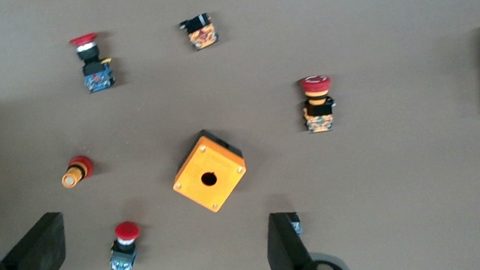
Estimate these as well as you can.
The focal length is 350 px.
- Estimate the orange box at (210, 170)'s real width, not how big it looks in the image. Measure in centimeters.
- 7.8 centimetres
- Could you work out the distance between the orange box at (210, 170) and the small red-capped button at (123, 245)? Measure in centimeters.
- 20.6 centimetres
